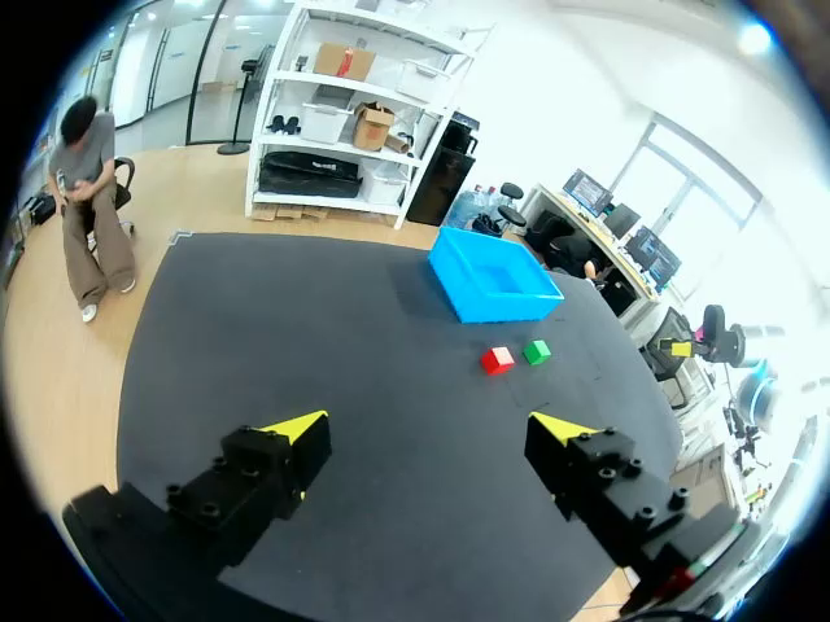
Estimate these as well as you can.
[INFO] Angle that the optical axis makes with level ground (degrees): 41
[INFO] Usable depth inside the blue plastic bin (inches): 2.6
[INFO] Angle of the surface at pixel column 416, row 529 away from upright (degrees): 90
